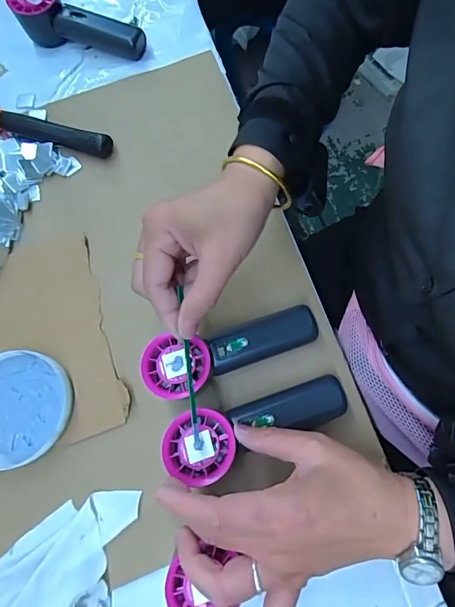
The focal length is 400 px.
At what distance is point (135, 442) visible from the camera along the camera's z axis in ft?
1.292

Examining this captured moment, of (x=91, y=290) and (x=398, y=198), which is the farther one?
(x=91, y=290)

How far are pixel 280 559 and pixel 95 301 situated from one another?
0.943 feet

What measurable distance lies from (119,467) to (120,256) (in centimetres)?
20.2

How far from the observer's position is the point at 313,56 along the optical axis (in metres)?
0.302

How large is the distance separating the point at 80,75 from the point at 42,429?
0.412m

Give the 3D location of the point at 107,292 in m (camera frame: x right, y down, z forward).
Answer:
(-0.120, -0.015, 0.431)

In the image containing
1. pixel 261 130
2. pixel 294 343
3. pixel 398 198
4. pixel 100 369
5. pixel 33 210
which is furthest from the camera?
pixel 33 210

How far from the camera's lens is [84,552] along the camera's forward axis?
374mm

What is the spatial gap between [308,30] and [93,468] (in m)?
0.425

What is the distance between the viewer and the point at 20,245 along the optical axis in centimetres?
45.1

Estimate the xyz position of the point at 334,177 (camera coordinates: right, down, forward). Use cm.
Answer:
(35.0, -40.9, 120.7)

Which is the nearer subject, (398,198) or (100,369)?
(398,198)

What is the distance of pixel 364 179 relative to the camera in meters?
1.189

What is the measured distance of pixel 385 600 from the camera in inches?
13.33

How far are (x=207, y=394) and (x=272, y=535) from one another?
0.152m

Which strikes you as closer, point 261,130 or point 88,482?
point 261,130

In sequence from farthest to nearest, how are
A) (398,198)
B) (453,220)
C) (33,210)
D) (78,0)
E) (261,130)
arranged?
(78,0) → (33,210) → (261,130) → (398,198) → (453,220)

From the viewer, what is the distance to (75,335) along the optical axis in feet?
1.392

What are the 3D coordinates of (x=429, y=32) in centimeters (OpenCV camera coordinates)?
(11.5, -15.4, 19.9)

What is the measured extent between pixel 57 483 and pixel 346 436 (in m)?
0.263

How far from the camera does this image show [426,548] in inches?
10.16

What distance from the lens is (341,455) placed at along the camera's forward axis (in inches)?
11.11
